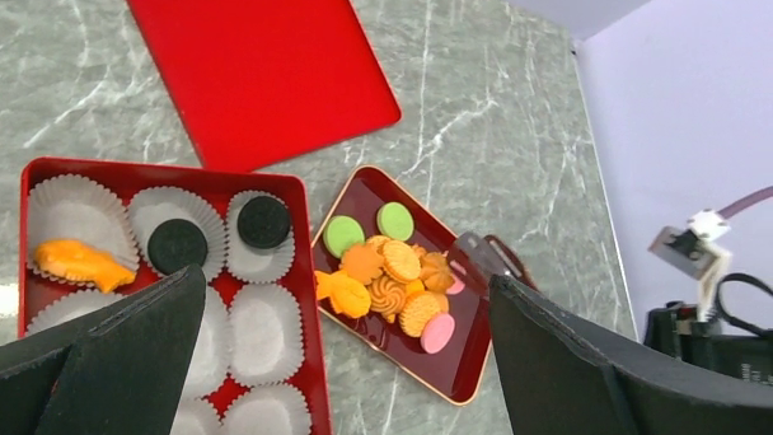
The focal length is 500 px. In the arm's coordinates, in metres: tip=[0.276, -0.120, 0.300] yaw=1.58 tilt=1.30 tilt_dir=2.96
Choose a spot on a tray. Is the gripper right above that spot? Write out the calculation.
Tray: at (127, 178)
Where the gripper would land: (139, 355)
Offset right in the picture ≈ -0.037 m
Offset up in the picture ≈ 0.121 m
Picture right, in the arm's axes = (cos(yaw), sin(yaw)) = (cos(1.58), sin(1.58)) = (-0.009, 1.000)
Picture up, in the arm's axes = (-sin(yaw), cos(yaw)) = (-1.000, -0.009)
Move = offset right * picture right + offset up * picture up = -0.037 * (-0.009, 1.000) + 0.121 * (-1.000, -0.009) = (-0.121, -0.038) m
Goal = tip + move = (0.276, -0.120) + (-0.121, -0.038) = (0.155, -0.158) m
Distance to move = sqrt((-0.121)^2 + (-0.038)^2) = 0.127 m
Lined up (within 0.02 m)? 0.127 >= 0.02, so no
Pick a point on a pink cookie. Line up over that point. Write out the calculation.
Pink cookie: at (437, 331)
Where the gripper would land: (139, 355)
Offset right in the picture ≈ 0.276 m
Offset up in the picture ≈ 0.042 m
Picture right, in the arm's axes = (cos(yaw), sin(yaw)) = (cos(1.58), sin(1.58)) = (-0.009, 1.000)
Picture up, in the arm's axes = (-sin(yaw), cos(yaw)) = (-1.000, -0.009)
Move = offset right * picture right + offset up * picture up = 0.276 * (-0.009, 1.000) + 0.042 * (-1.000, -0.009) = (-0.044, 0.276) m
Goal = tip + move = (0.276, -0.120) + (-0.044, 0.276) = (0.232, 0.156) m
Distance to move = sqrt((-0.044)^2 + 0.276^2) = 0.279 m
Already lined up (within 0.02 m)? 0.279 >= 0.02, so no
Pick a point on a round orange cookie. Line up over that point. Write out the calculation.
Round orange cookie: at (421, 308)
Where the gripper would land: (139, 355)
Offset right in the picture ≈ 0.250 m
Offset up in the picture ≈ 0.063 m
Picture right, in the arm's axes = (cos(yaw), sin(yaw)) = (cos(1.58), sin(1.58)) = (-0.009, 1.000)
Picture up, in the arm's axes = (-sin(yaw), cos(yaw)) = (-1.000, -0.009)
Move = offset right * picture right + offset up * picture up = 0.250 * (-0.009, 1.000) + 0.063 * (-1.000, -0.009) = (-0.065, 0.249) m
Goal = tip + move = (0.276, -0.120) + (-0.065, 0.249) = (0.211, 0.129) m
Distance to move = sqrt((-0.065)^2 + 0.249^2) = 0.257 m
Already lined up (within 0.02 m)? 0.257 >= 0.02, so no
